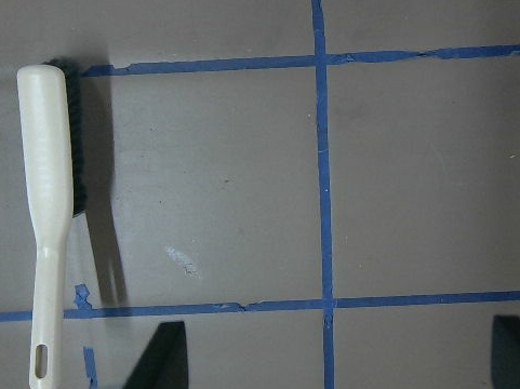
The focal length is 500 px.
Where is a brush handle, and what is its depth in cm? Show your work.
Position in the image: (50, 272)
Edge pixels: (33, 318), (62, 320)
Size in the image = sqrt((62 - 33)^2 + (320 - 318)^2) = 29 px
Actual size ≈ 2.4 cm
Distance = focal length * actual size / size in the image = 500 * 2.4 / 29 = 41.4 cm
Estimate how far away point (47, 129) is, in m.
0.42
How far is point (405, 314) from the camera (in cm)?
50.3
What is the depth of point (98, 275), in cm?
49.6
